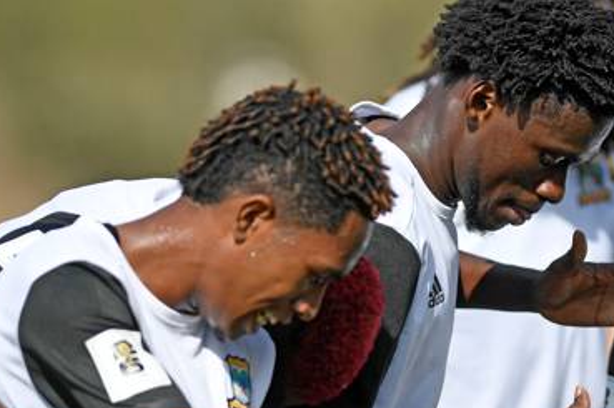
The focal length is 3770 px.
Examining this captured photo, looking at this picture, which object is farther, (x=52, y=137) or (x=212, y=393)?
(x=52, y=137)

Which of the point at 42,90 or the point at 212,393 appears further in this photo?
the point at 42,90

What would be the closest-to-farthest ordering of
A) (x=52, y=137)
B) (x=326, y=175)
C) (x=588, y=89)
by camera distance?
(x=326, y=175)
(x=588, y=89)
(x=52, y=137)

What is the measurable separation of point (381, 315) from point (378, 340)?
0.28ft

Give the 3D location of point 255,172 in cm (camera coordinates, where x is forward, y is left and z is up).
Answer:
(749, 10, 6)

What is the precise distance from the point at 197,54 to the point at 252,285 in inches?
1639

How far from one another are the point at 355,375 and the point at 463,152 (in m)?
0.85

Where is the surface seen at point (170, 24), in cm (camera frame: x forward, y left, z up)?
(4909, 177, 233)

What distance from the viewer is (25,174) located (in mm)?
48046

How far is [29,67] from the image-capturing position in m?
49.4

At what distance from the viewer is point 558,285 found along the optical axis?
973 centimetres

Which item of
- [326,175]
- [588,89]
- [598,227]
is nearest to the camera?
[326,175]

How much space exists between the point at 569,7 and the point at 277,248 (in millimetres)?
1880

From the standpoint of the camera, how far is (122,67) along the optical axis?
48.9 metres

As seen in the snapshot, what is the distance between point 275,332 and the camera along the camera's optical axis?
8.28m

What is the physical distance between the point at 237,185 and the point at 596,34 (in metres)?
1.66

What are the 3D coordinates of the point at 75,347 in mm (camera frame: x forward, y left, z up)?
(7251, 444, -275)

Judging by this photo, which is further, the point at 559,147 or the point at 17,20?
the point at 17,20

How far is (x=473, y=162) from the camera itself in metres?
8.96

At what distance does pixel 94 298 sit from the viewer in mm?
7303

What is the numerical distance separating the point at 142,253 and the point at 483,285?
105 inches

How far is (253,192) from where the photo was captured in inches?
294

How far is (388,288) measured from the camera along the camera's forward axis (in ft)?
27.7
